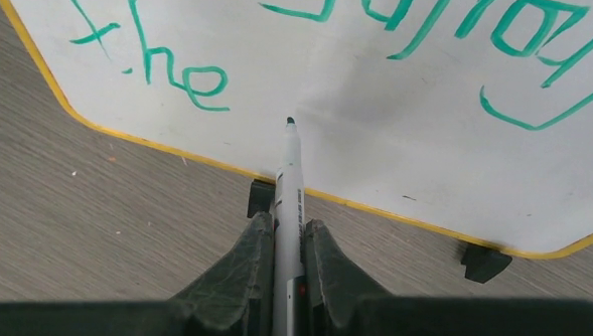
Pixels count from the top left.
<question>Between the whiteboard @ column 502, row 150 and the spot at pixel column 486, row 15, what's closest to the camera?
1. the whiteboard @ column 502, row 150
2. the spot at pixel column 486, row 15</question>
<answer>2. the spot at pixel column 486, row 15</answer>
<question>Checking: how far is the spot at pixel column 363, row 44 from the whiteboard @ column 502, row 150?
1. 72 mm
2. 122 mm
3. 42 mm</question>
<answer>1. 72 mm</answer>
<question>Say how far the thin marker @ column 286, row 180 is from the spot at pixel column 13, row 73.
1. 941 mm
2. 475 mm
3. 240 mm</question>
<answer>3. 240 mm</answer>
<question>What is the true 3D distance from the spot at pixel column 508, row 52 to the spot at pixel column 345, row 46?
1. 241 mm
2. 24 mm
3. 111 mm
4. 51 mm</question>
<answer>4. 51 mm</answer>
<question>Give the 3D distance separating the spot at pixel column 486, row 15 and the spot at pixel column 310, row 174.
1. 63 mm
2. 127 mm
3. 31 mm</question>
<answer>2. 127 mm</answer>
<question>Is the spot at pixel column 310, row 174 nearer the camera than the thin marker @ column 286, row 180 is?
1. No
2. Yes</question>
<answer>1. No</answer>
